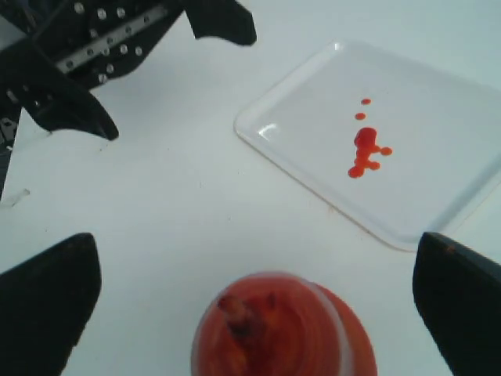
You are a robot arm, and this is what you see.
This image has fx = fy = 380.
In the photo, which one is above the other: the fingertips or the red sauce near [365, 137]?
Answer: The red sauce near [365, 137].
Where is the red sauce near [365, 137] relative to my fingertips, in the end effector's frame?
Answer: Right: 119mm, down: 30mm, forward: 277mm.
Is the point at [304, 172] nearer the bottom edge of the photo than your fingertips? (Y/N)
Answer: N.
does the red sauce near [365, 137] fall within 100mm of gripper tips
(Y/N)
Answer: N.
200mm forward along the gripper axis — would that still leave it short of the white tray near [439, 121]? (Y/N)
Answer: Y.
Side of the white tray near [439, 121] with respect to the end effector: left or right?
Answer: Right.
